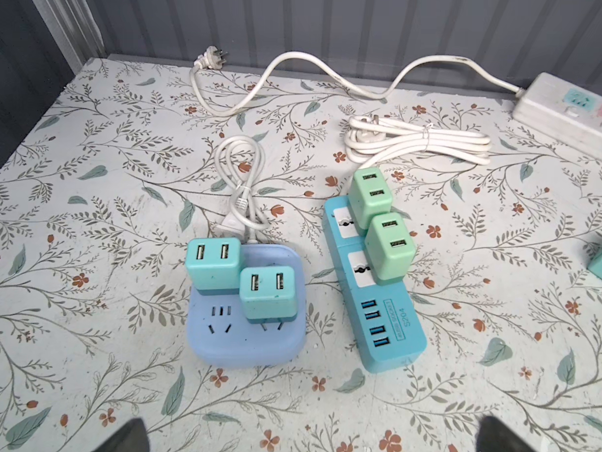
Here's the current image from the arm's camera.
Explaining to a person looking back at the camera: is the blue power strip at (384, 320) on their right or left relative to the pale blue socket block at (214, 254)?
Left

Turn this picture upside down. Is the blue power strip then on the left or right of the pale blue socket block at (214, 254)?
Left

